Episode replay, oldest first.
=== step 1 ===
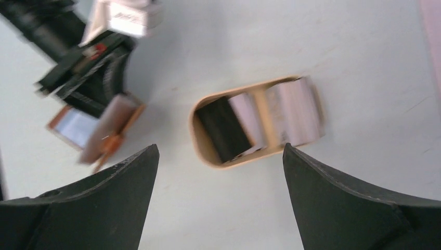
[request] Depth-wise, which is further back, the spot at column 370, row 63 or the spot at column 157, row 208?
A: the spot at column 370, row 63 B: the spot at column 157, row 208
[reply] A
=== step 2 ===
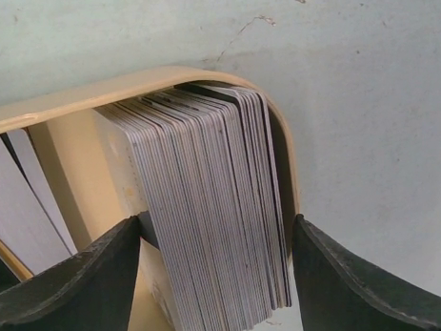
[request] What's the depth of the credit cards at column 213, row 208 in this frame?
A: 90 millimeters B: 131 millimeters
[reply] B
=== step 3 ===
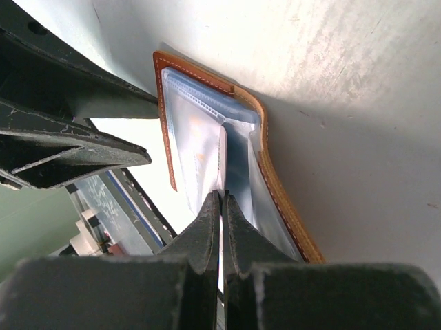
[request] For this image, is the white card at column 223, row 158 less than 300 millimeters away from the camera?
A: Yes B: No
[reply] A
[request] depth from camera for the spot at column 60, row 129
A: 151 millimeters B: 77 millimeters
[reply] A
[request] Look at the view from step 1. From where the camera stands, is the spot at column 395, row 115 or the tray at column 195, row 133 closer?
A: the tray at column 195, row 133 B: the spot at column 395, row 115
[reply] A
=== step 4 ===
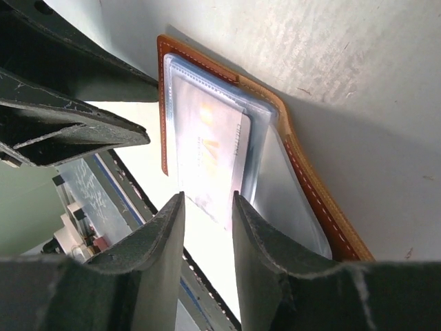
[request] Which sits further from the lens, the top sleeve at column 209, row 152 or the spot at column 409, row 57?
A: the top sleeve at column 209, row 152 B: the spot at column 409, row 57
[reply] A
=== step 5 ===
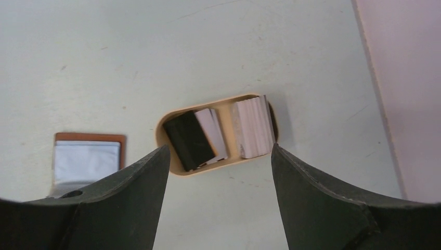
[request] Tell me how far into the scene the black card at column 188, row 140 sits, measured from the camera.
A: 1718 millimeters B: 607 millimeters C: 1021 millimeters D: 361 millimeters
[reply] D
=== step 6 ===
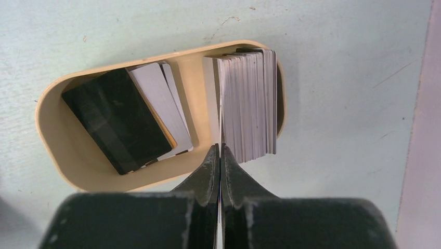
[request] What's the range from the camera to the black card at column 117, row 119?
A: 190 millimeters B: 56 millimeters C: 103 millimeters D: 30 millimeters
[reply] A
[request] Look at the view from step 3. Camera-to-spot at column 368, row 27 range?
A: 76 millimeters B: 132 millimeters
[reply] A
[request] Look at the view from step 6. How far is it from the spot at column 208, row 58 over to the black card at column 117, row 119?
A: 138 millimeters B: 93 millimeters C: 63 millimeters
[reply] B
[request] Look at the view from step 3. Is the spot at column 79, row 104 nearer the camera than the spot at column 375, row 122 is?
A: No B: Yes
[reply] A
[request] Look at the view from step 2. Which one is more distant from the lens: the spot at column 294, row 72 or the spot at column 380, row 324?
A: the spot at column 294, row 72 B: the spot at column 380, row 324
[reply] A
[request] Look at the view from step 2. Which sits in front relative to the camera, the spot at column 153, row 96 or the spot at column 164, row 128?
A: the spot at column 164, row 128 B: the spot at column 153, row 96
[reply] A
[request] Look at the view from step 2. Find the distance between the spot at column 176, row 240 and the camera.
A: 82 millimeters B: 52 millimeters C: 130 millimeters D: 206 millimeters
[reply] C
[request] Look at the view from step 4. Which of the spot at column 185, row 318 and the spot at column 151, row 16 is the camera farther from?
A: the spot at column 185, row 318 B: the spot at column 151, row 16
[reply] A
